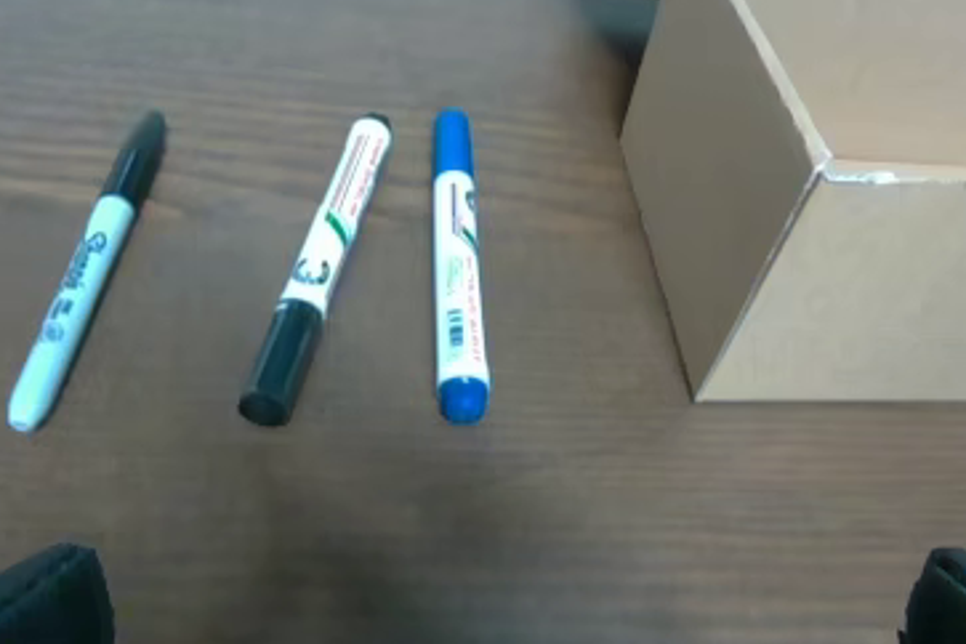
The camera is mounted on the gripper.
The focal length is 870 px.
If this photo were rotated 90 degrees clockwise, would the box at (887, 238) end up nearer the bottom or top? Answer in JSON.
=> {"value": "bottom"}
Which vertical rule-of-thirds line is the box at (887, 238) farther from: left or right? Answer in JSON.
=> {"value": "left"}
